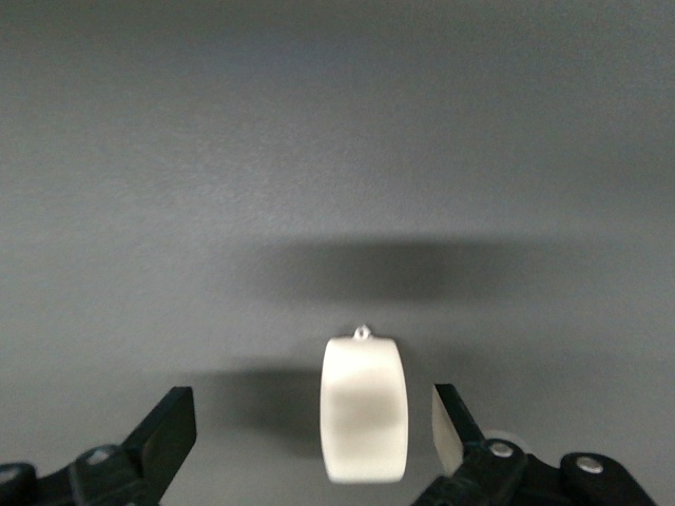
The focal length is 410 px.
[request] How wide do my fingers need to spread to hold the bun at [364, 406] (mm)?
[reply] Somewhere near 37 millimeters.
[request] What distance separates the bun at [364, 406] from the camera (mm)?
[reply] Estimated at 170 millimeters.
